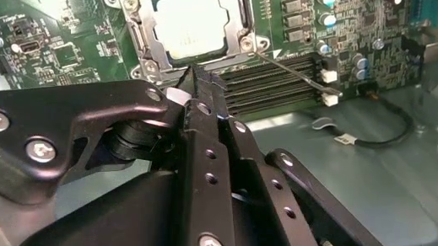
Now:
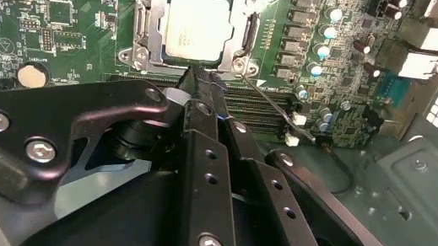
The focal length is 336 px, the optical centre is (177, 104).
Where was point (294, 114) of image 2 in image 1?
[323, 72]
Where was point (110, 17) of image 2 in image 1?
[110, 43]
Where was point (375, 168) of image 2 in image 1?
[431, 101]
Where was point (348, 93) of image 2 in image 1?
[376, 30]
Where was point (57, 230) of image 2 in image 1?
on the gripper
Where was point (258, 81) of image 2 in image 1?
[274, 52]
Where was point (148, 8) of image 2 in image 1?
[139, 22]
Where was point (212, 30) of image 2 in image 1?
[207, 21]
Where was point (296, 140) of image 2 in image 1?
[335, 97]
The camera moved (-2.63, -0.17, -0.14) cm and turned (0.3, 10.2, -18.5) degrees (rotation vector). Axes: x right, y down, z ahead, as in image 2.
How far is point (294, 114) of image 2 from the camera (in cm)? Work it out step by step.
Match in image 1: (323, 72)
Lens distortion: small
Without the rotation = (323, 72) rotated by (-0.3, -10.2, 18.5) degrees = (259, 111)
Parallax in x = 259 − 294 = -35 px
Pixels from centre = 259 − 177 = 82 px
Depth = (focal length × move right − pixels from centre × move ahead) ÷ parallax = (336 × (-2.63) − 82 × (-0.14)) ÷ (-35) = (-883.68 − (-11.48)) ÷ (-35) = -872.2 ÷ (-35) = 24.9 cm
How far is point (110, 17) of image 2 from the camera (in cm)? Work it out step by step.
Match in image 1: (110, 43)
Lens distortion: small
Without the rotation = (110, 43) rotated by (-0.3, -10.2, 18.5) degrees = (70, 13)
Parallax in x = 70 − 110 = -40 px
Pixels from centre = 70 − 177 = -107 px
Depth = (focal length × move right − pixels from centre × move ahead) ÷ parallax = (336 × (-2.63) − (-107) × (-0.14)) ÷ (-40) = (-883.68 − 14.98) ÷ (-40) = -898.66 ÷ (-40) = 22.5 cm
